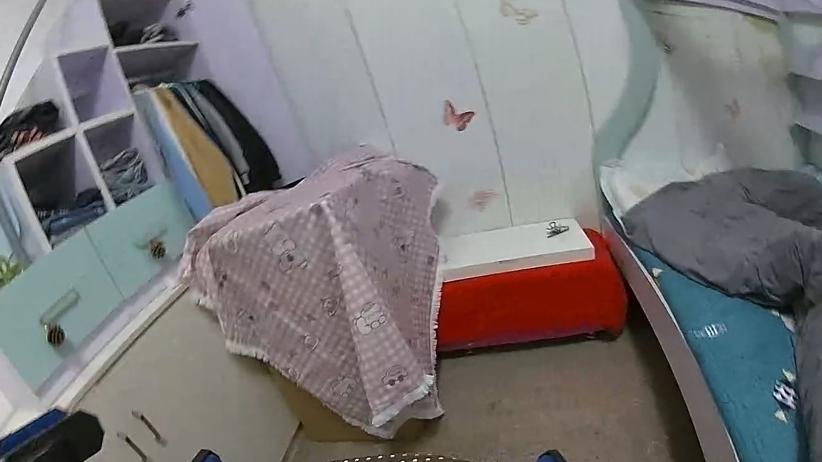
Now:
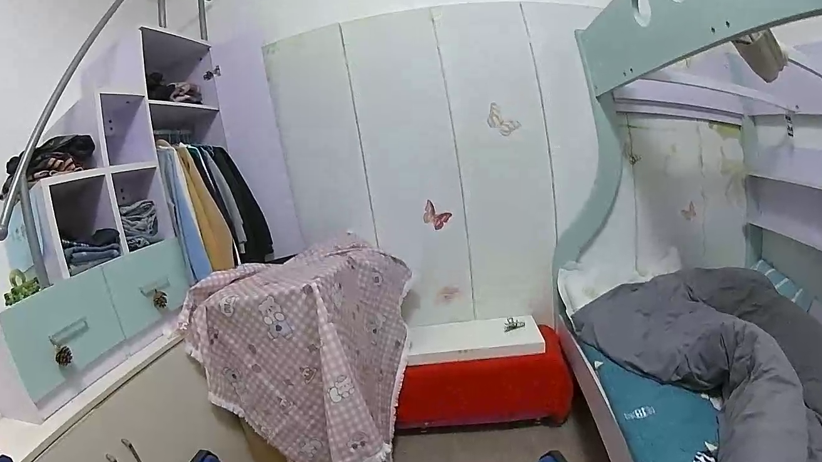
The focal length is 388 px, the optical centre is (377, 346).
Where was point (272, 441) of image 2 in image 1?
[302, 384]
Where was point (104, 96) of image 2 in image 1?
[62, 58]
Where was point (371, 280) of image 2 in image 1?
[392, 191]
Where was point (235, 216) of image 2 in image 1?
[233, 146]
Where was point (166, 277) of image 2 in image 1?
[163, 224]
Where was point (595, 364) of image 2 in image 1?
[653, 272]
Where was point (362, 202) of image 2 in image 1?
[373, 111]
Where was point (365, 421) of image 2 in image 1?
[400, 352]
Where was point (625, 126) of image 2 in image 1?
[654, 13]
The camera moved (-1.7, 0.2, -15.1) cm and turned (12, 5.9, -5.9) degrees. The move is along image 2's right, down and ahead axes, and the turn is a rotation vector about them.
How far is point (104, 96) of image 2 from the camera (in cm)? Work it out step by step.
In image 1: (62, 58)
Lens distortion: too large to triangulate
Depth ≈ 81.3 cm
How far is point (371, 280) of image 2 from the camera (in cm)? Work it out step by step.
In image 1: (392, 191)
Lens distortion: too large to triangulate
Depth ≈ 137.3 cm
